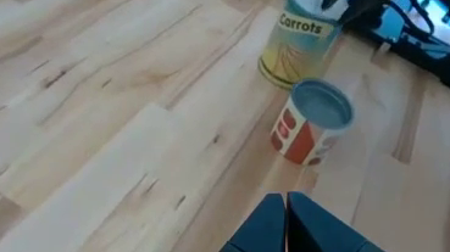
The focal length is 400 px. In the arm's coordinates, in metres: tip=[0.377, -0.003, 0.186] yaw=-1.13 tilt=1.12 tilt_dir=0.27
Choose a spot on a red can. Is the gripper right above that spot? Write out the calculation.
Red can: pixel (307, 129)
Where the gripper would land: below the image
Gap right in the image ≈ 0.093 m
Gap up in the image ≈ 0.187 m
Image right, in the arm's axes = (cos(yaw), sin(yaw)) = (cos(-1.13), sin(-1.13)) = (0.427, -0.904)
Image up, in the arm's axes = (-sin(yaw), cos(yaw)) = (0.904, 0.427)
Move = gap right × image right + gap up × image up = 0.093 × (0.427, -0.904) + 0.187 × (0.904, 0.427) = (0.209, -0.004) m
Target = tip + move = (0.377, -0.003) + (0.209, -0.004) = (0.586, -0.007) m
Distance to move = √(0.209² + (-0.004)²) = 0.209 m
Lined up (within 0.02 m)? 0.209 ≥ 0.02, so no
